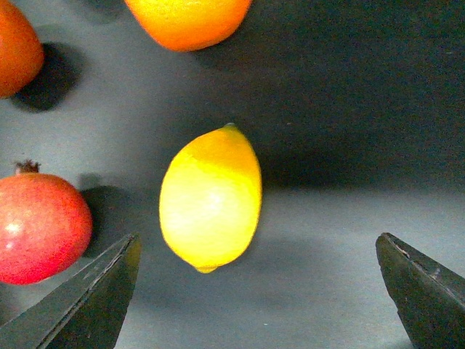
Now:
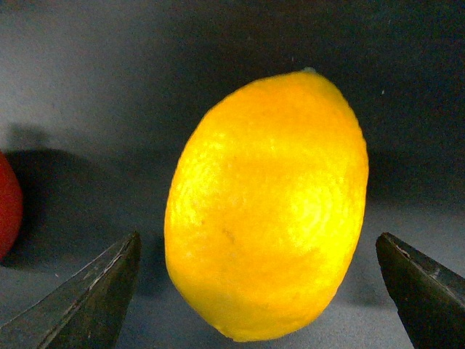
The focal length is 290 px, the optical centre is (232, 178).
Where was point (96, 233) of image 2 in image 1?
[134, 231]
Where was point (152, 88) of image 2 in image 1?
[155, 141]
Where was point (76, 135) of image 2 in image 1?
[116, 175]
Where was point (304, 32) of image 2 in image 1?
[239, 94]
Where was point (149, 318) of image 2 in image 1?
[168, 278]
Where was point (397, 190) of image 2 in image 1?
[303, 182]
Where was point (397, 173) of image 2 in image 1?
[303, 171]
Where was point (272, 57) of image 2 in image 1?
[221, 112]
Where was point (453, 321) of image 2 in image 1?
on the gripper
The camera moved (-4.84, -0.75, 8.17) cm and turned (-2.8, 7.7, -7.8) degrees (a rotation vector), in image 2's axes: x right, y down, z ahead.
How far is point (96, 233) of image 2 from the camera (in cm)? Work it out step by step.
Same point in image 1: (134, 231)
Lens distortion: small
Without the rotation = (134, 231) rotated by (2.8, -7.7, 7.8) degrees = (83, 202)
Disparity in y = 202 - 233 = -31 px
Pixels from centre = 202 - 178 = 24 px
Depth = (focal length × move down - pixels from centre × move ahead) / disparity = (290 × (-0.75) - 24 × 8.17) / (-31) = (-217.5 - 196.08) / (-31) = -413.58 / (-31) = 13.3 cm
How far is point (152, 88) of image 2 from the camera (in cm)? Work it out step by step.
Same point in image 1: (155, 141)
Lens distortion: small
Without the rotation = (155, 141) rotated by (2.8, -7.7, 7.8) degrees = (118, 111)
Disparity in x = 118 - 152 = -34 px
Pixels from centre = 118 - 232 = -114 px
Depth = (focal length × move right - pixels from centre × move ahead) / disparity = (290 × (-4.84) - (-114) × 8.17) / (-34) = (-1403.6 - (-931.38)) / (-34) = -472.22 / (-34) = 13.9 cm
